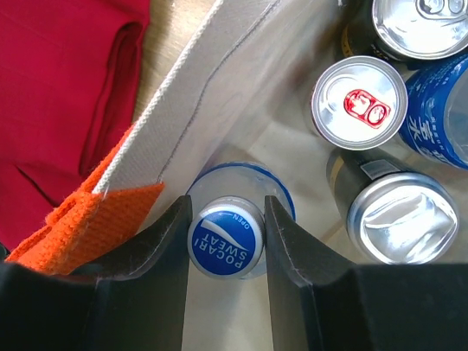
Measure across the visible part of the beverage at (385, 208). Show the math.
True size ≈ 5.2 cm
Opposite edges: (362, 252), (408, 168)
Size in the image = sqrt((408 - 362)^2 + (252 - 168)^2) = 96 px
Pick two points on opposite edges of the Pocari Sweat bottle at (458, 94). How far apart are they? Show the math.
True size ≈ 5.4 cm
Opposite edges: (458, 55), (458, 166)
Size in the image = 166 - 55 = 111 px
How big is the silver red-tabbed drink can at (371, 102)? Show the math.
True size ≈ 5.2 cm
Opposite edges: (310, 102), (407, 102)
Size in the image = 407 - 310 = 97 px
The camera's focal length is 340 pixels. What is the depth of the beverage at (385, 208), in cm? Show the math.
Depth = focal length * true size / size in the image = 340 * 5.2 / 96 = 18.4 cm
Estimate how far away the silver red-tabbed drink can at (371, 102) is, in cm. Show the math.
Depth = focal length * true size / size in the image = 340 * 5.2 / 97 = 18.2 cm
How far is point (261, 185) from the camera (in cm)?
16.2
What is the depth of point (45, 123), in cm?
31.9
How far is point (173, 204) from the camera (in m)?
0.132
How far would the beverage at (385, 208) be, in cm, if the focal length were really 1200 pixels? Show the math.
Depth = focal length * true size / size in the image = 1200 * 5.2 / 96 = 65.0 cm
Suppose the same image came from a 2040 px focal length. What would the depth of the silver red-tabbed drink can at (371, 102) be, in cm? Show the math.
Depth = focal length * true size / size in the image = 2040 * 5.2 / 97 = 109.4 cm
